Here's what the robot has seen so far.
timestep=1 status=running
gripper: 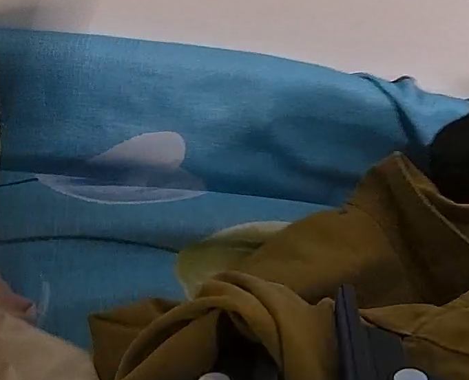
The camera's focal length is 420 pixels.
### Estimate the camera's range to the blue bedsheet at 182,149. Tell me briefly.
26.2 centimetres.

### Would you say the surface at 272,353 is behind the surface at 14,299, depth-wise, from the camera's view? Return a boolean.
false

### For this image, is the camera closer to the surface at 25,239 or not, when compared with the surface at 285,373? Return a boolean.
false

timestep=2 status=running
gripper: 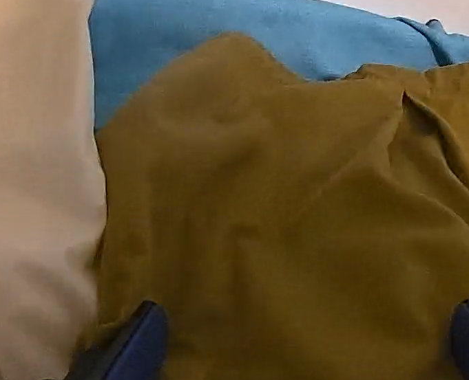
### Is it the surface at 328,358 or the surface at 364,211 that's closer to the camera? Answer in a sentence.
It's the surface at 328,358.

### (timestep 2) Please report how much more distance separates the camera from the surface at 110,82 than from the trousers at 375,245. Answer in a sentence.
It's 14.7 centimetres farther away.

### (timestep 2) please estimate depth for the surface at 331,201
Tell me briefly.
13.6 centimetres.

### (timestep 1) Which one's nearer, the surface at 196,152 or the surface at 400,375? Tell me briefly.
Should be the surface at 400,375.

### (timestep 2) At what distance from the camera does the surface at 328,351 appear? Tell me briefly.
About 10.4 centimetres.

